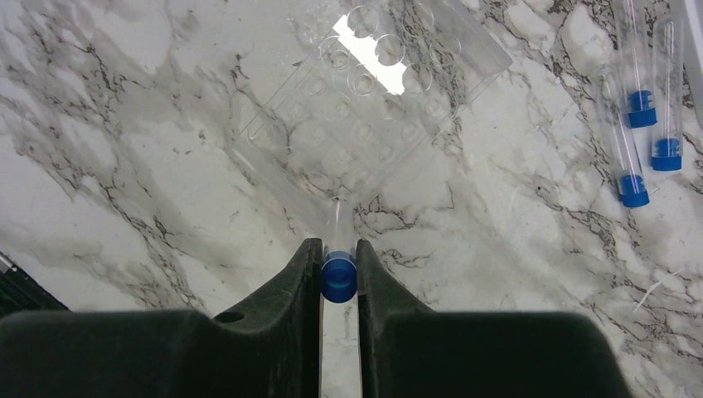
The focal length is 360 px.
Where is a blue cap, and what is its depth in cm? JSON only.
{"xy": [337, 267], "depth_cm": 12.6}
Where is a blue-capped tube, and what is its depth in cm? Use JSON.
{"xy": [613, 128], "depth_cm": 20.6}
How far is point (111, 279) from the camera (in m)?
0.253
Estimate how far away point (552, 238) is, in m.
0.225
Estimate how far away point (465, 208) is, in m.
0.224
